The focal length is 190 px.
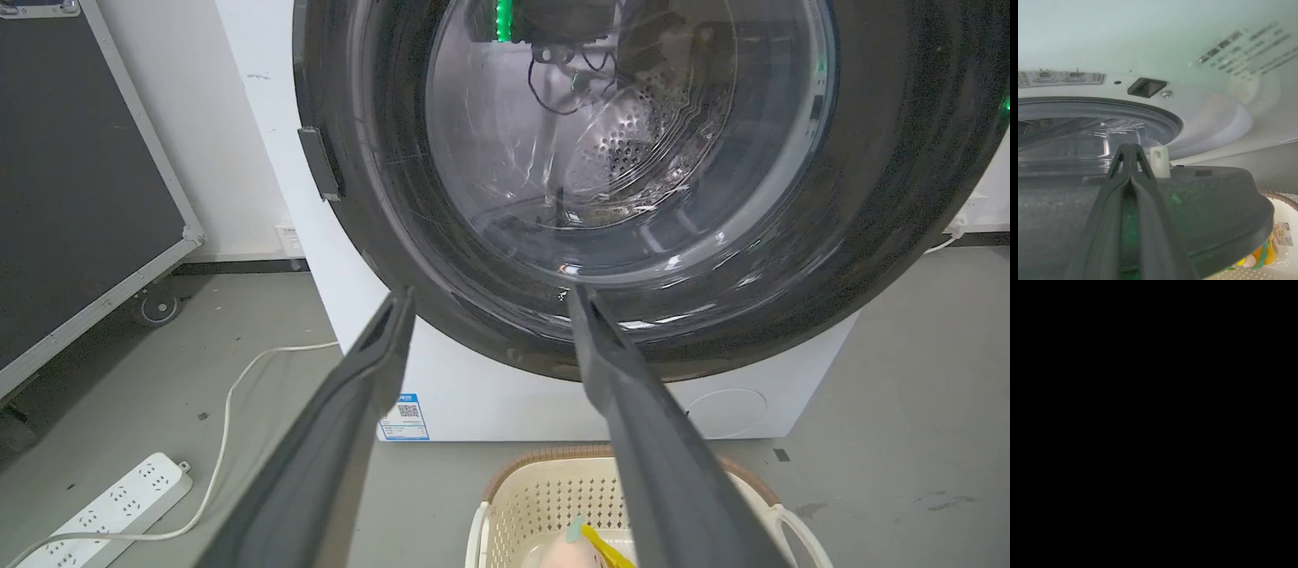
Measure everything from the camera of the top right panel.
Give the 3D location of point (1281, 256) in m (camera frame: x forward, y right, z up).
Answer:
(0.493, 0.289, -0.276)

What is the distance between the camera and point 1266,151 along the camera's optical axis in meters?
0.52

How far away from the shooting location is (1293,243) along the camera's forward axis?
47.8 cm

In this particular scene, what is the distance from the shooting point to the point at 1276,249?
49.9cm

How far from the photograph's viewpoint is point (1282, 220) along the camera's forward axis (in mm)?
497

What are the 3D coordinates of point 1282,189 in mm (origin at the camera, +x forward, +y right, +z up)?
(489, 285, -115)

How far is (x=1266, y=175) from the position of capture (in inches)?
20.24

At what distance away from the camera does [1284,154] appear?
49.6cm

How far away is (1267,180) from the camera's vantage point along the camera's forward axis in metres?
0.51

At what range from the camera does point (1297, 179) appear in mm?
475

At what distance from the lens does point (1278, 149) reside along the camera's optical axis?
503 mm
